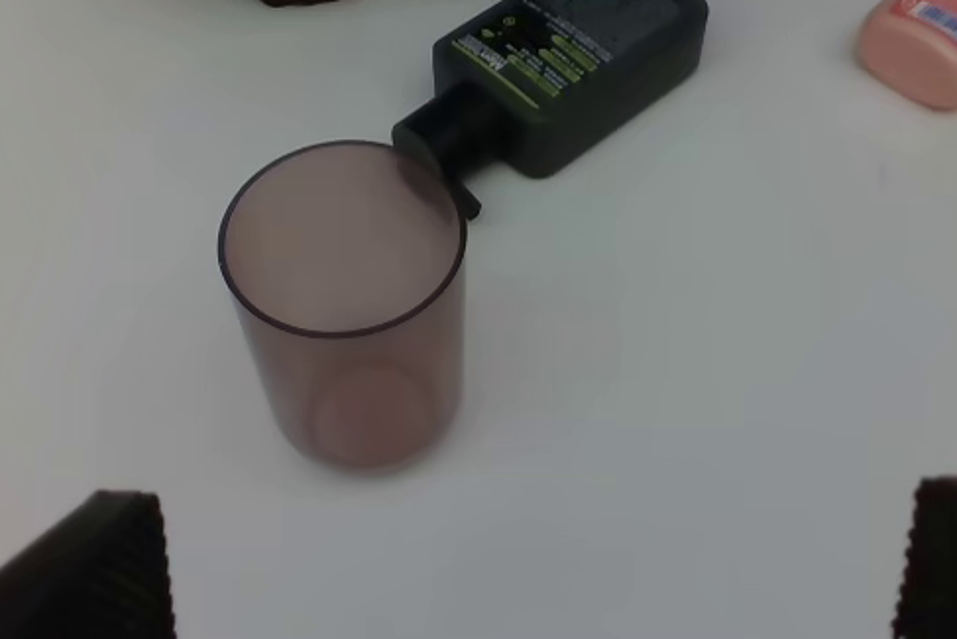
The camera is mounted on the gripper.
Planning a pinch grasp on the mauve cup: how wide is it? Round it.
around 6 cm

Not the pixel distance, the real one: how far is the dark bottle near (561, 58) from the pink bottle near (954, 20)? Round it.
around 16 cm

